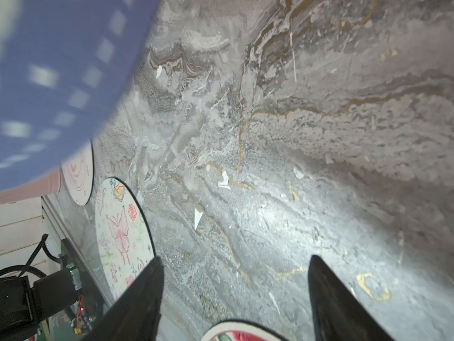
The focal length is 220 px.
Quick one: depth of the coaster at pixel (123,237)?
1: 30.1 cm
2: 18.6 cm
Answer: 1
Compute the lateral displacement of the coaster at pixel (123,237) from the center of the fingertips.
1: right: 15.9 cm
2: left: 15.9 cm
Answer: 2
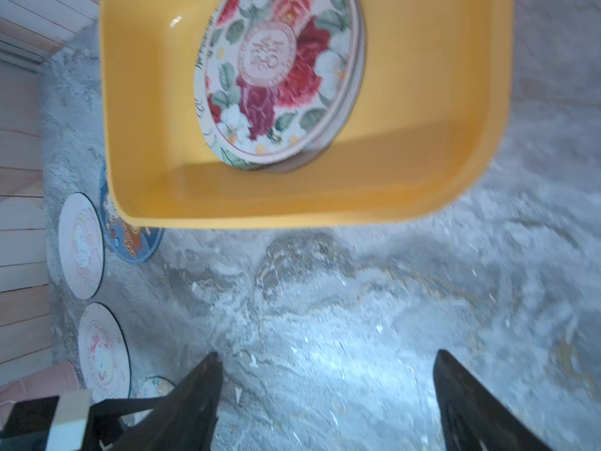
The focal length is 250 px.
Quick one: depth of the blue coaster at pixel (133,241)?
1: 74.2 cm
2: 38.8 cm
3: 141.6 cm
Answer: 2
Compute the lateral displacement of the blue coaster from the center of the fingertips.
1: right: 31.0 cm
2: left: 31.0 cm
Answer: 2
